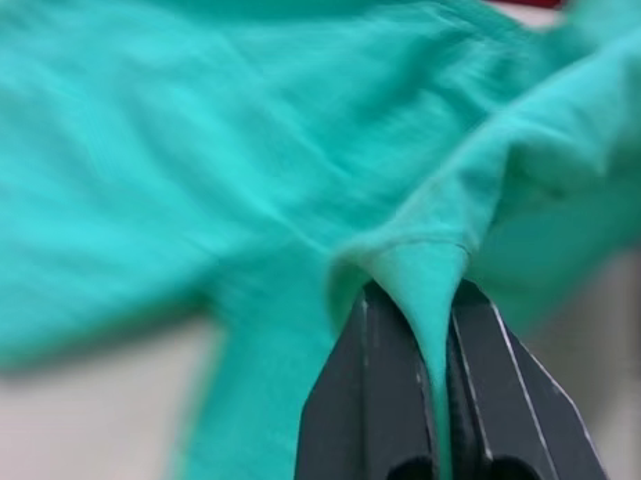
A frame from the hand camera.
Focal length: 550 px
Where along the depth axis is the spot at pixel (244, 174), counting from the camera, in mm?
266 millimetres or so.
From the camera's point of view, is the spot at pixel (33, 168) more than 500 millimetres away?
no
depth check: the spot at pixel (428, 295) beyond the spot at pixel (457, 89)?
no
What's the depth to the spot at pixel (499, 169), in mm?
About 91 millimetres from the camera.
how far away is the spot at pixel (425, 260) from the camera in this shot
Report lengths in mm.
Its depth is about 75 millimetres.
What's the depth of the spot at pixel (450, 224) in this frame, in mm?
It's roughly 80 millimetres from the lens.
